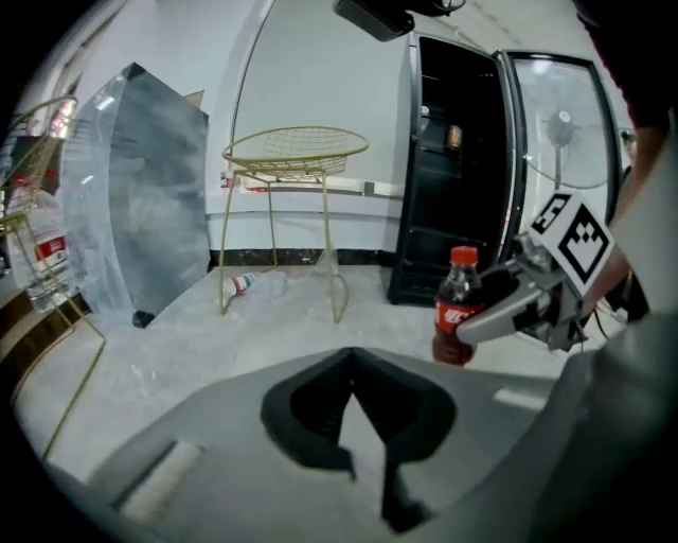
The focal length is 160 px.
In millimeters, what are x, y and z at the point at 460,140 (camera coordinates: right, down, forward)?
(520, -588, 526)

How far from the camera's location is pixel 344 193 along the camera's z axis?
0.99 meters

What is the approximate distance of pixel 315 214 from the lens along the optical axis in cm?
80.1

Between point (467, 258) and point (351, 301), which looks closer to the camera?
point (467, 258)

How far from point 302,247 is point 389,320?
592 mm

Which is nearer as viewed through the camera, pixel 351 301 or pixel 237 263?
pixel 351 301

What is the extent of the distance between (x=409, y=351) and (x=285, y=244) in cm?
74.8

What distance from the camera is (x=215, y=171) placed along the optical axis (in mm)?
622

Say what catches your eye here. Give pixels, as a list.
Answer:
- tall grey slab (149,203)
- small clear bottle (242,285)
- gold wire basket stand (298,150)

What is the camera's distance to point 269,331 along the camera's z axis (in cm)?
39.0

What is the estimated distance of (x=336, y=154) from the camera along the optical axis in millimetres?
372

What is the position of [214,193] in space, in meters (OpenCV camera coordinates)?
(-0.691, -0.383, 0.640)

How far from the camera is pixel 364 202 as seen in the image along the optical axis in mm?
810

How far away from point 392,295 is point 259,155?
108.0cm

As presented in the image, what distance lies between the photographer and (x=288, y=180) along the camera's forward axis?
2.035ft

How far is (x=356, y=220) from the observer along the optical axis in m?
0.86

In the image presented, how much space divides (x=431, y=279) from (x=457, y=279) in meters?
0.45

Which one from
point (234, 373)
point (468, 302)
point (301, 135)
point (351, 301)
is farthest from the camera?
point (301, 135)
